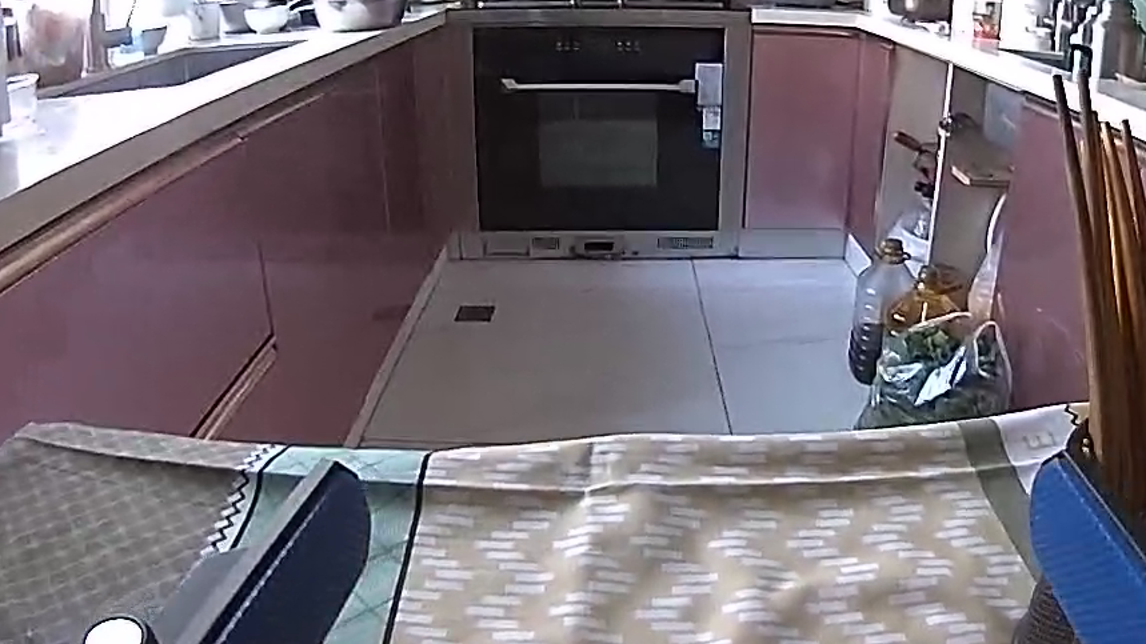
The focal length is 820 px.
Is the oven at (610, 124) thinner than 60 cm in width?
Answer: no
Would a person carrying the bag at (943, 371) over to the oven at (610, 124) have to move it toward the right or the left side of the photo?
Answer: left
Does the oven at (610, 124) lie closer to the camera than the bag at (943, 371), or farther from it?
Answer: farther
